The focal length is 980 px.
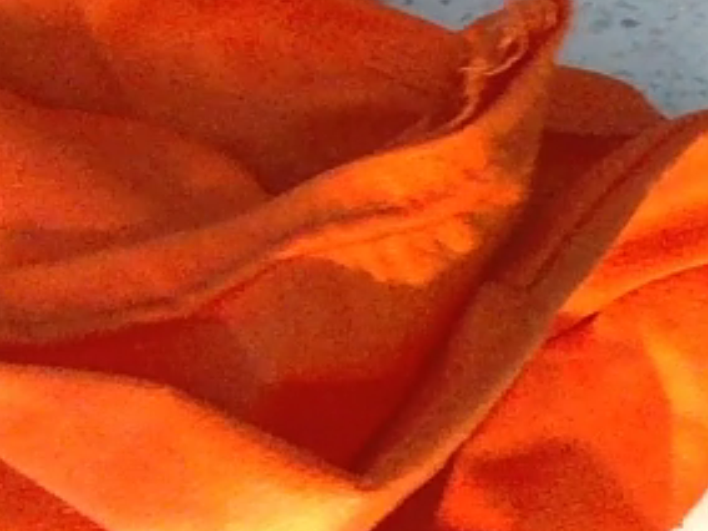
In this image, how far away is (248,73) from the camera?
22.0cm

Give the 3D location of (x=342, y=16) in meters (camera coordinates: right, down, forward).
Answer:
(-0.002, -0.055, 0.211)

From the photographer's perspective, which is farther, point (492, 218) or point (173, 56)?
point (173, 56)

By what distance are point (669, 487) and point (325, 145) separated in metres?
0.101

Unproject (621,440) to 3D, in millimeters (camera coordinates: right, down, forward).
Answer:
(53, 34, 195)

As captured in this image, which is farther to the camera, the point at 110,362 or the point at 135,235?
the point at 135,235

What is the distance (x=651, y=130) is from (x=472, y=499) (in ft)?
0.263

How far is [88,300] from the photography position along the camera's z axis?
172mm

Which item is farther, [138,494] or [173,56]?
[173,56]

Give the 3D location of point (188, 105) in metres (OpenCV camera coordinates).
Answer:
(-0.038, -0.037, 0.223)

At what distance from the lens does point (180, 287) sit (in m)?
0.172

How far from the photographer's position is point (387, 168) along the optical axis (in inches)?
6.69

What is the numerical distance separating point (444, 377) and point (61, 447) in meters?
0.067

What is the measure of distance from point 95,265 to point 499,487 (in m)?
0.089

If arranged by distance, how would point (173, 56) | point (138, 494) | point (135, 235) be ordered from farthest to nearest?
point (173, 56), point (135, 235), point (138, 494)

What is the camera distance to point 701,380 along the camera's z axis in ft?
0.628

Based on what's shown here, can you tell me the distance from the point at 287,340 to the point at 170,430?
0.027 m

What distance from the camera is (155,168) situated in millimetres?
209

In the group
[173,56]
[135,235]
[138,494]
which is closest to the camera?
[138,494]

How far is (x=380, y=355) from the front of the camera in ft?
0.594

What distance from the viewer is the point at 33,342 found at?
0.554 ft

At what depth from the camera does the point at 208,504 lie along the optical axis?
166 millimetres

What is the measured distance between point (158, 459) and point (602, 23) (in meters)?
0.132
